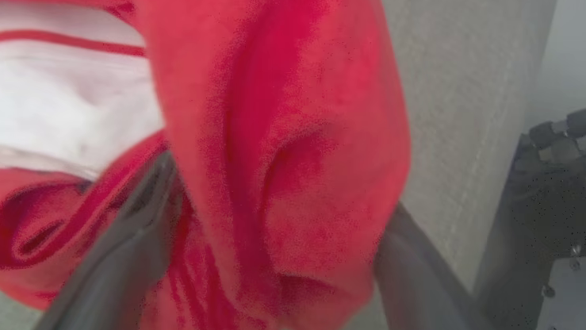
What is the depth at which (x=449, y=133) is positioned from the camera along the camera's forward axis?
15.2 cm

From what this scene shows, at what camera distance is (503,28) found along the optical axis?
6.38 inches

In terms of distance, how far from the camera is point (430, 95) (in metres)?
0.152

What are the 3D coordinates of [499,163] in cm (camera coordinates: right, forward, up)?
(8.2, 15.5, 0.1)

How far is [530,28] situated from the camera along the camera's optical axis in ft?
0.538

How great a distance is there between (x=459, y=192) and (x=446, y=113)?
0.031 m

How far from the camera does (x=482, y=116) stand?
0.155m

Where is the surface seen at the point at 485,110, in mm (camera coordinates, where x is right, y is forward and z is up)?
(77, 156, 22)

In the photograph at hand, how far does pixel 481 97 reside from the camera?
0.512 ft

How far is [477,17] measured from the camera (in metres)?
0.161

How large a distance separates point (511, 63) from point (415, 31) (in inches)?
1.72

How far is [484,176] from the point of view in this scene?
153 mm

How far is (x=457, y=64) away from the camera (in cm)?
15.6

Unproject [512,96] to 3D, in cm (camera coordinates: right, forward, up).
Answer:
(9.0, 15.8, 2.8)
